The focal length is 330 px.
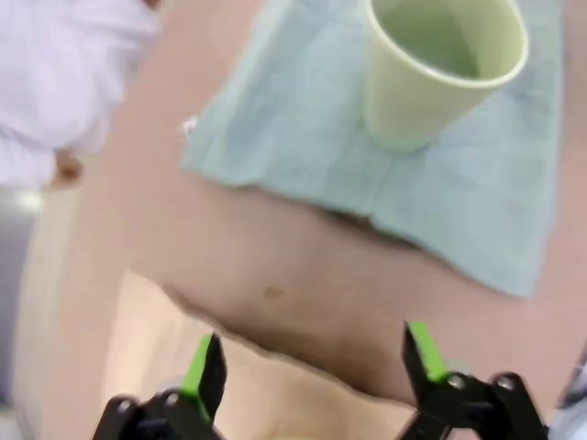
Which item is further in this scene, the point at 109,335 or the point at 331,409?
the point at 109,335

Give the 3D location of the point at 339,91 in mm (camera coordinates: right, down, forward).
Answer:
(44, -126, 295)

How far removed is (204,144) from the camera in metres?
0.312

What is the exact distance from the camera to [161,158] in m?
0.318

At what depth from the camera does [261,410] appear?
0.287 meters

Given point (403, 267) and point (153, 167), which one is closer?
point (403, 267)

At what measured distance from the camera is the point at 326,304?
0.293 meters

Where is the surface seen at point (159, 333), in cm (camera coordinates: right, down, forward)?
(-12.6, 10.2, 28.5)

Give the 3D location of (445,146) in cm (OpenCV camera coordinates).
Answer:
(14.2, -7.3, 28.3)

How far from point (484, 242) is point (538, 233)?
7.2 cm

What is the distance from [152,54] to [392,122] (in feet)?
0.934

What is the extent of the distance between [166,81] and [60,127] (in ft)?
1.094

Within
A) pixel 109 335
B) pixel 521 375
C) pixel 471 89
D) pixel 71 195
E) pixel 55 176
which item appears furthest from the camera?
pixel 71 195

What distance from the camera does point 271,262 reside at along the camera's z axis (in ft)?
0.985

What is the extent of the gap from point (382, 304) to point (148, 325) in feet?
0.767

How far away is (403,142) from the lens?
252 mm

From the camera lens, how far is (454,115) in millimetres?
172

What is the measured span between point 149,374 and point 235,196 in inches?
7.89

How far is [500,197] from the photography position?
0.274 meters

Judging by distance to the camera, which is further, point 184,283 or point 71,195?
point 71,195

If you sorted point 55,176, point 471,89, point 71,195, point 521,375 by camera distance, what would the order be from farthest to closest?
point 71,195 > point 55,176 > point 521,375 > point 471,89

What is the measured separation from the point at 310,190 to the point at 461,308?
179 mm

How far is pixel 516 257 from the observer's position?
0.259m
